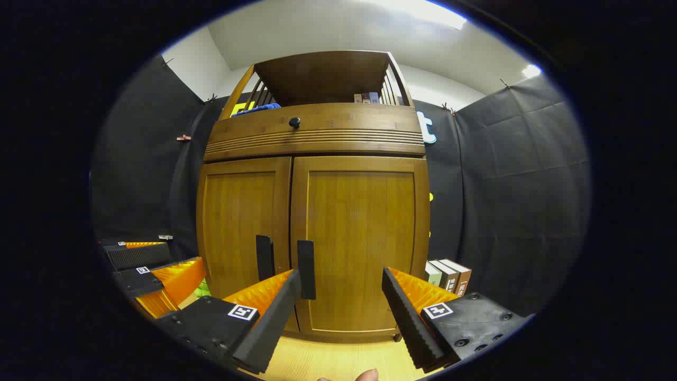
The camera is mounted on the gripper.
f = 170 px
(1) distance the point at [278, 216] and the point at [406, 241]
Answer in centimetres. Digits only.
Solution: 26.7
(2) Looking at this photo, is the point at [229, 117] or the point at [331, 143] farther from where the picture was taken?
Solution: point at [229, 117]
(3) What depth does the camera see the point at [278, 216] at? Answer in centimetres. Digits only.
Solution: 33.3
